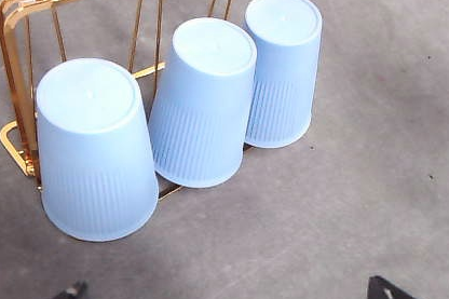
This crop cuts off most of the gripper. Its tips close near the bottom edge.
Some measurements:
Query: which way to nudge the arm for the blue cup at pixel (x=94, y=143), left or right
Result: The blue cup at pixel (x=94, y=143)? left.
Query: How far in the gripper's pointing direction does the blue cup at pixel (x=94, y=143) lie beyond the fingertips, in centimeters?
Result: The blue cup at pixel (x=94, y=143) is 16.1 cm ahead.
